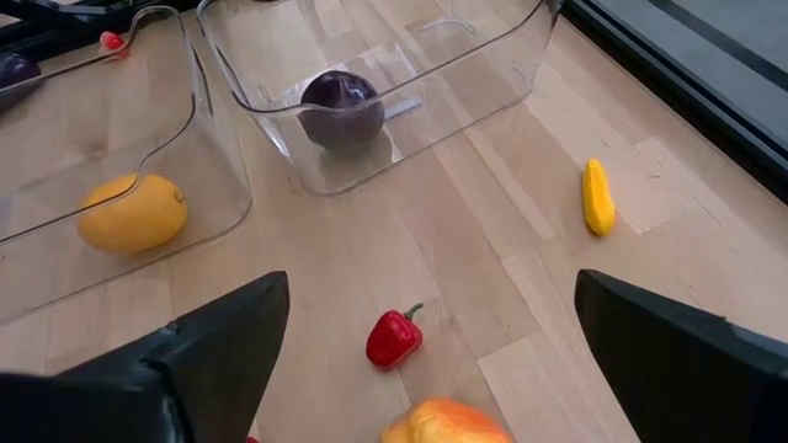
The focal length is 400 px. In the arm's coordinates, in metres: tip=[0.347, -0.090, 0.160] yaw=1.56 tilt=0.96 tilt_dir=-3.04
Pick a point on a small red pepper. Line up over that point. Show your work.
Small red pepper: pixel (394, 337)
Spot straight below the gripper: (449, 401)
Offset right in the image ≈ -0.030 m
Offset up in the image ≈ 0.033 m
Image right, in the arm's axes = (cos(yaw), sin(yaw)) = (cos(1.56), sin(1.56)) = (0.011, 1.000)
Image up, in the arm's axes = (-sin(yaw), cos(yaw)) = (-1.000, 0.011)
Move = offset right · image right + offset up · image up = -0.030 · (0.011, 1.000) + 0.033 · (-1.000, 0.011) = (-0.033, -0.030) m
New position = tip + move = (0.347, -0.090) + (-0.033, -0.030) = (0.314, -0.120) m
Length of the move = √((-0.033)² + (-0.030)²) = 0.045 m
Already lined up (within 0.02 m)? 0.045 ≥ 0.02, so no
